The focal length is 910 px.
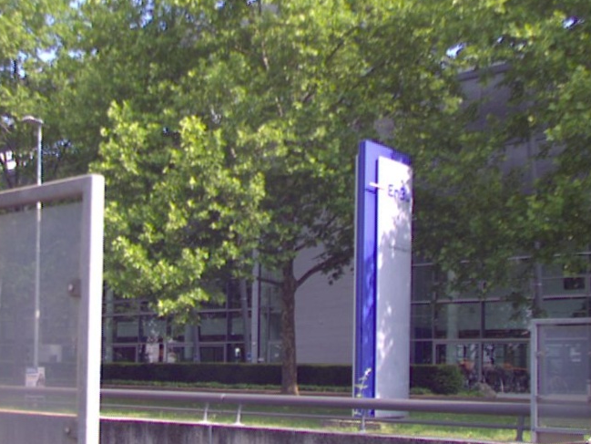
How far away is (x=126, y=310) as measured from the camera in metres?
2.43

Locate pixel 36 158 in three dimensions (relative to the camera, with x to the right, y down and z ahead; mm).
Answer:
(-11548, -2792, 40098)

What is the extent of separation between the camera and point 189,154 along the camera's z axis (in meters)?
2.61

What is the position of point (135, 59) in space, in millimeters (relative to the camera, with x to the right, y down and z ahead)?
(-442, -428, 2514)

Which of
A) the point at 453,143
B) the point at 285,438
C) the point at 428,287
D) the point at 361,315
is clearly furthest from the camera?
the point at 453,143

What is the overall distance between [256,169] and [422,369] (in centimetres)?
1762

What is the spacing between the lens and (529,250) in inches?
907

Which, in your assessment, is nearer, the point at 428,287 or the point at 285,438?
the point at 285,438

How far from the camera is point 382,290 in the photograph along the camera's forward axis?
2225 mm

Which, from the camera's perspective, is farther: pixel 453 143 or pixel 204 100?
pixel 453 143

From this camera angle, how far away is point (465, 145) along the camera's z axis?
24567 mm

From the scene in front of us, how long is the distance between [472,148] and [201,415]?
22.1 m

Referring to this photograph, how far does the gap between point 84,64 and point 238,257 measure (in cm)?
69

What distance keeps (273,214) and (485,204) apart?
2294 cm

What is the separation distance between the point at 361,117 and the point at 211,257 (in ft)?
1.92

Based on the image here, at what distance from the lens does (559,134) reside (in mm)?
22519

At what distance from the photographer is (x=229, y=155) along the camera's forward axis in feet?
8.27

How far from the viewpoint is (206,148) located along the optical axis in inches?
109

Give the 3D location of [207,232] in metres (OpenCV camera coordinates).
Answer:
(-0.26, 0.03, 2.61)

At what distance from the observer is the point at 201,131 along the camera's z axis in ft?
8.69

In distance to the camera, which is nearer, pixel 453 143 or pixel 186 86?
pixel 186 86

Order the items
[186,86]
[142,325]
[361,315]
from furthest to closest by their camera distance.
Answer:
[186,86] → [142,325] → [361,315]

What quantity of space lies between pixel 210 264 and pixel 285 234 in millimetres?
233
